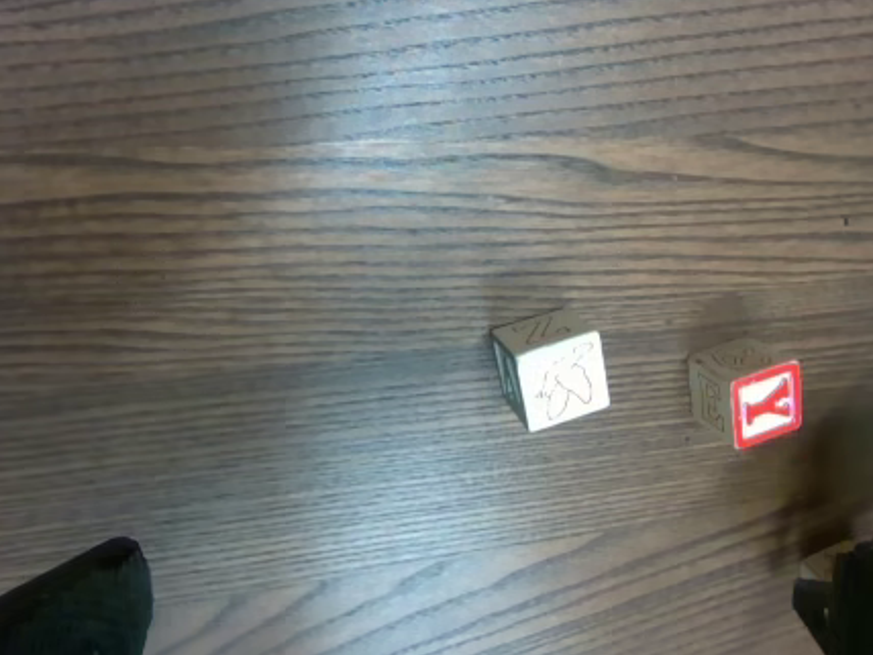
How much farther forward along the tool axis is the small wooden block located at (747, 380) than the fingertips in centimeters? About 14.2 centimeters.
For the small wooden block located at (747, 380), what's the left/right correction for the gripper in centimeters? Right 9.7 centimeters.
